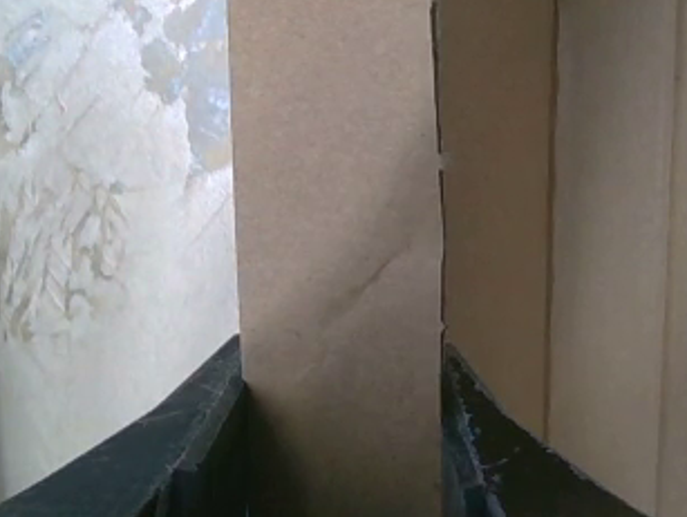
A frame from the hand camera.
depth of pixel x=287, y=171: 0.110 m
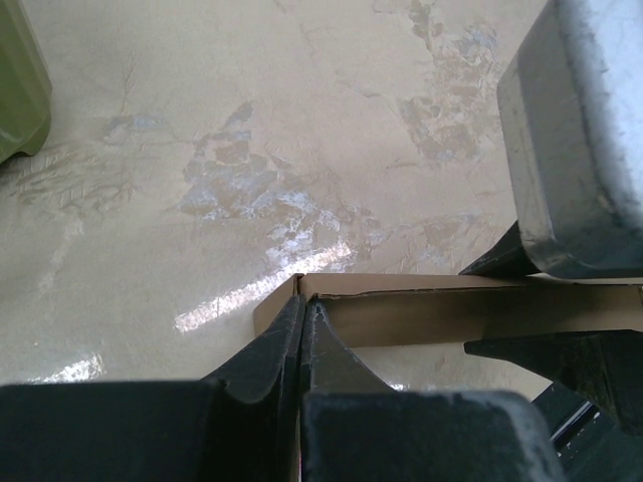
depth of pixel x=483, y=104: 0.428 m
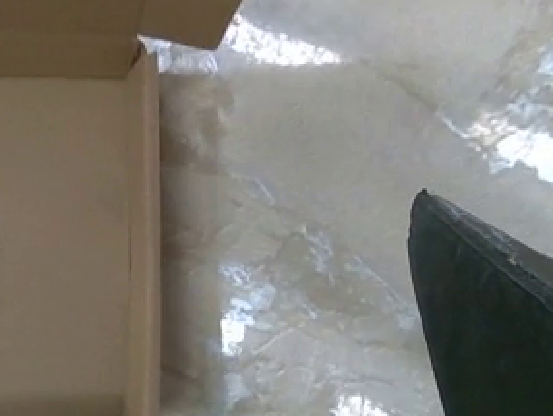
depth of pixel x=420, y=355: 0.253 m
